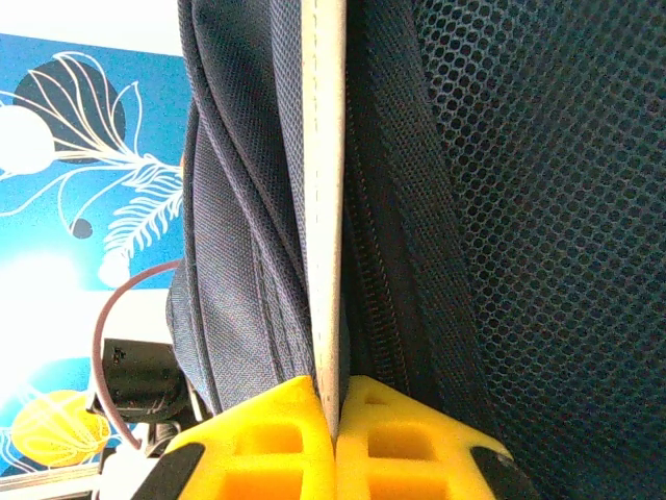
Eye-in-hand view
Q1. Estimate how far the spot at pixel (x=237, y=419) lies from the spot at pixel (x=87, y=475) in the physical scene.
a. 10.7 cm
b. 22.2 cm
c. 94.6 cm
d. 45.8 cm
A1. c

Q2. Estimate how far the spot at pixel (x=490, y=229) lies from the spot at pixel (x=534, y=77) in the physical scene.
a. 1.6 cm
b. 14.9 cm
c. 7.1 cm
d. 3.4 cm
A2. d

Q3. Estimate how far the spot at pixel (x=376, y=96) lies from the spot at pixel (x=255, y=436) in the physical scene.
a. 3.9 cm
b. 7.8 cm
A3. b

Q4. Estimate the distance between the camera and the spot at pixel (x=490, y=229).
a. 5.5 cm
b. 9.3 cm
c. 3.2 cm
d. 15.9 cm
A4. b

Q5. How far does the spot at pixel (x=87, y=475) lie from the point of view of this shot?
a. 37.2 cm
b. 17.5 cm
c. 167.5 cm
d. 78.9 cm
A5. d

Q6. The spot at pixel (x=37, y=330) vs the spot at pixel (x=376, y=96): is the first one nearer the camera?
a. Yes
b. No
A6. b

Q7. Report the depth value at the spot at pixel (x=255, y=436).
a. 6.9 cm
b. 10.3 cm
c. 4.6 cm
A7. a

